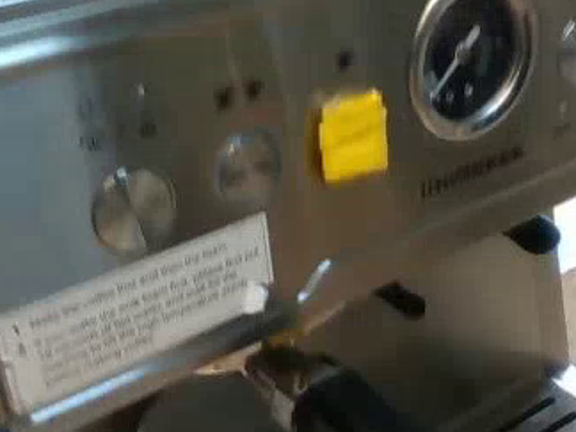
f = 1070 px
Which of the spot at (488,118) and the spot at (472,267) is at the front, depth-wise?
The spot at (488,118).
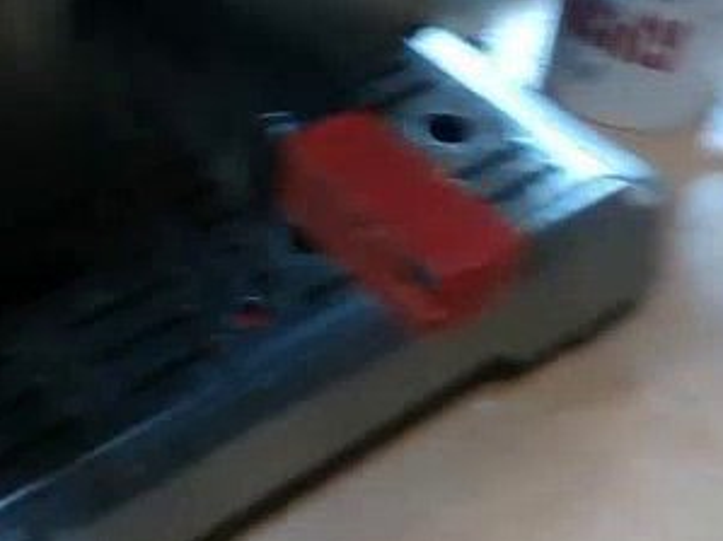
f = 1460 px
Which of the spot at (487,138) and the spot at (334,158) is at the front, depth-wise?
The spot at (334,158).
